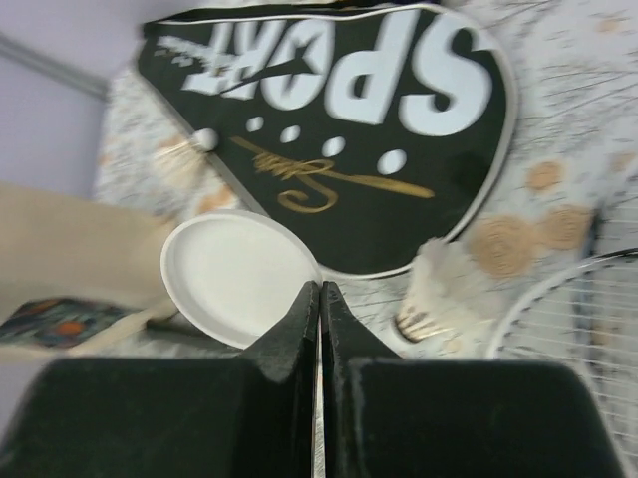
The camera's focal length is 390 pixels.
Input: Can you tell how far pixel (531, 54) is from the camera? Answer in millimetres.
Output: 282 mm
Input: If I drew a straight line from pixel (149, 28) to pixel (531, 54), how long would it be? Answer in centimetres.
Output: 65.0 cm
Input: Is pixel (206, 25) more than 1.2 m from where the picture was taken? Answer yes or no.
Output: no
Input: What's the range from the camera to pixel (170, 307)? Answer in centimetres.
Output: 49.9 cm
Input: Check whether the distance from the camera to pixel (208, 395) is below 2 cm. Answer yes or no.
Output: no
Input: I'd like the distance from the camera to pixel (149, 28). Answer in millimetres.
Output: 677 mm
